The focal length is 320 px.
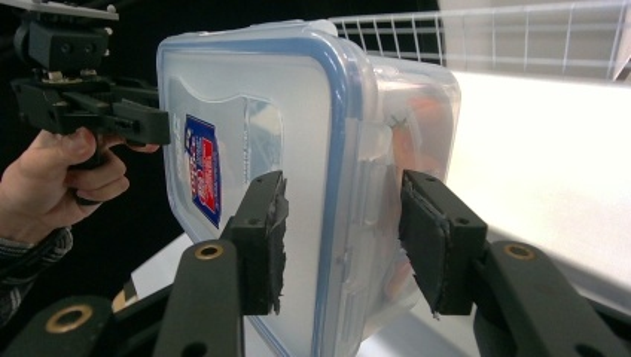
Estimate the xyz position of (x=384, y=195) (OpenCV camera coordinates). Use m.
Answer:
(0.021, 0.005, 0.098)

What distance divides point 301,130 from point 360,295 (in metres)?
0.055

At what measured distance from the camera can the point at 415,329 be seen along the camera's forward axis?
33.4 centimetres

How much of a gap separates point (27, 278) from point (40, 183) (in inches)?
5.66

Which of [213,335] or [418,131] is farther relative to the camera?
[418,131]

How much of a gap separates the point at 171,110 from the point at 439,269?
22.5cm

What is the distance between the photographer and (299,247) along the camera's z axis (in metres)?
0.110

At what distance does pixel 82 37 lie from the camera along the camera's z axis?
246 millimetres

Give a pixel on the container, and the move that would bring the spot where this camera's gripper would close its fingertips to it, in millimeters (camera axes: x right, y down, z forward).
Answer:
(298, 112), offset (-14, -27, -12)

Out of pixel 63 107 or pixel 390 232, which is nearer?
pixel 390 232

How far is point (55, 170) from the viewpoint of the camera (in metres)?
0.256

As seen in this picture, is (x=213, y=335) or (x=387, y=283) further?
(x=387, y=283)

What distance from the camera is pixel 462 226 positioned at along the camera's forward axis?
2.78 inches

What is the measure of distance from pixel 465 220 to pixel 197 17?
123.3 centimetres

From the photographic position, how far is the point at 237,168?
169 millimetres

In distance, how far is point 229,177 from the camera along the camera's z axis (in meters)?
0.177

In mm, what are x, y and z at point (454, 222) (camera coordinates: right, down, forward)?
(31, 10, 72)

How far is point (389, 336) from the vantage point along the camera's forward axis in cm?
33.7
